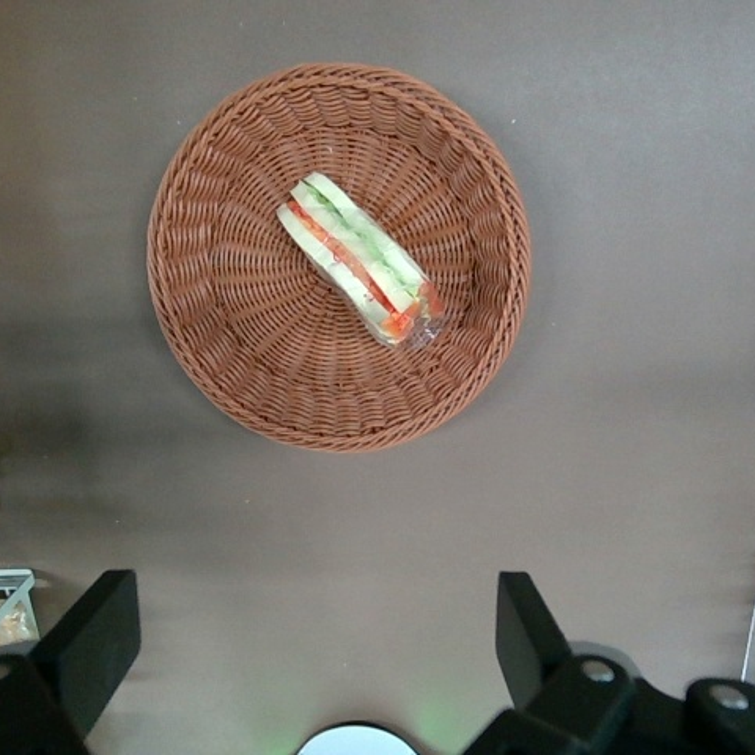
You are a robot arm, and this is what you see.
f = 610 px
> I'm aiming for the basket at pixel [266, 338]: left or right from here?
left
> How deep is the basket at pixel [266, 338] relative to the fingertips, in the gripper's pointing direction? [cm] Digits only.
37.5
